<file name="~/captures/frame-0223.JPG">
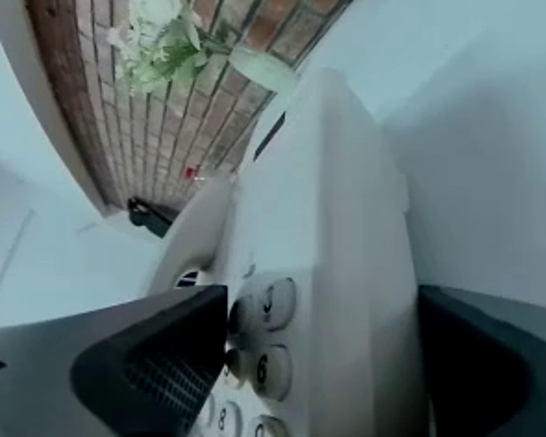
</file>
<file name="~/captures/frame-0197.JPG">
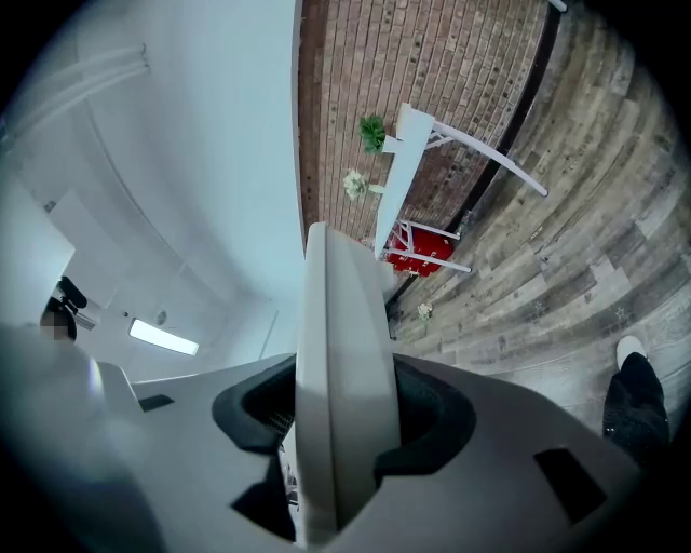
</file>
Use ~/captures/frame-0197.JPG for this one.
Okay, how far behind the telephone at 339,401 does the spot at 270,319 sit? 305.3 cm
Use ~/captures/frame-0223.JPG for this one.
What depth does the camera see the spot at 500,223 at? 8.3 cm
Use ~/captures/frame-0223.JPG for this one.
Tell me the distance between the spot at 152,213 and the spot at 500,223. 212.8 cm
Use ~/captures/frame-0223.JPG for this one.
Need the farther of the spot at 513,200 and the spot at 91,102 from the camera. the spot at 91,102
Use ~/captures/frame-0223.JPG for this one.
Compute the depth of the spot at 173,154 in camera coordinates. 110.0 cm
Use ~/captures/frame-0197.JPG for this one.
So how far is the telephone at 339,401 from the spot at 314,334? 3.3 cm
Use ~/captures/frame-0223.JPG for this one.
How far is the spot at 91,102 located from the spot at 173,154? 36.7 cm
